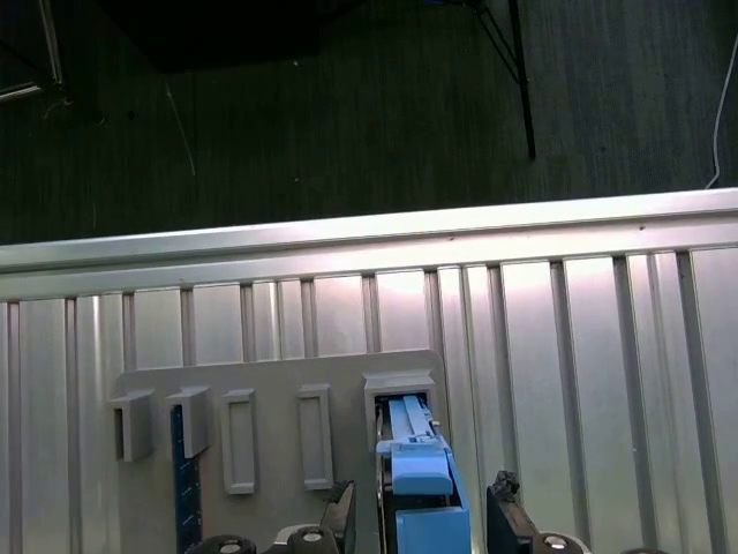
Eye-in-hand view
Operator: The spot at pixel 665,374 is further than the blue bracket at 432,531 by how much? Report lengths in centimeters. A rough figure will do.
Robot: 15 cm.
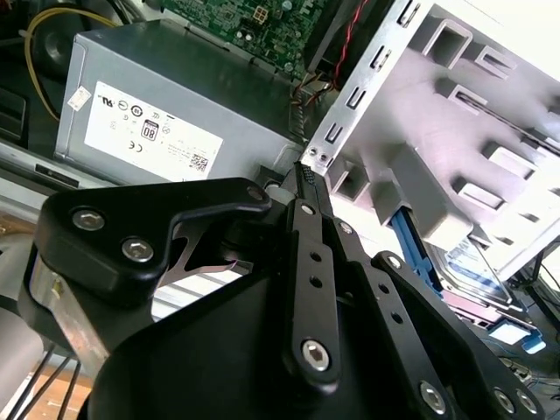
Operator: The spot at pixel 346,170 is further than the spot at pixel 315,271 by how much? Report lengths in centimeters. A rough figure will do.
Robot: 25 cm.
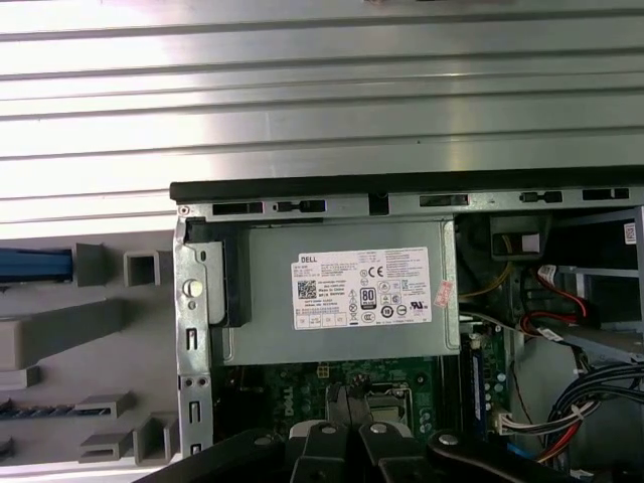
Operator: The spot at pixel 118,469 is further than the spot at pixel 333,253 by how much? Report lengths in centimeters. A rough figure will do.
Robot: 14 cm.
